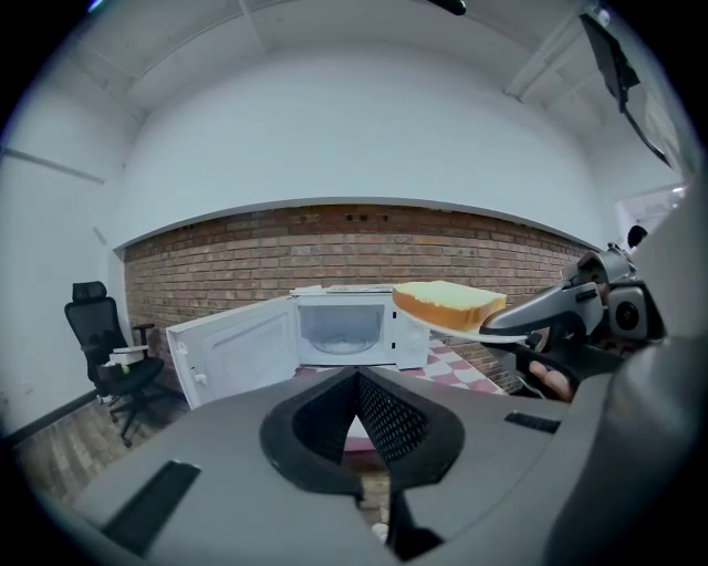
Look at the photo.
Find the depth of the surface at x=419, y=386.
approximately 0.077 m

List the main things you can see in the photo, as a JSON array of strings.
["microwave", "slice of bread", "white plate", "robot grippers", "office chair", "checkered tablecloth", "brick wall", "wood-look floor"]

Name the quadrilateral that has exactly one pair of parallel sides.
A trapezoid (trapezium in British English)

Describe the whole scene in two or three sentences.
A wide fisheye view from a gripper shows a white microwave standing open on a table with a checkered cloth, in front of a wall that is brick below and white above. On the right, another gripper holds a white plate with a thick slice of bread on it. A black office chair with some items on its seat stands on the left.

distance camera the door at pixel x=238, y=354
approximately 0.271 m

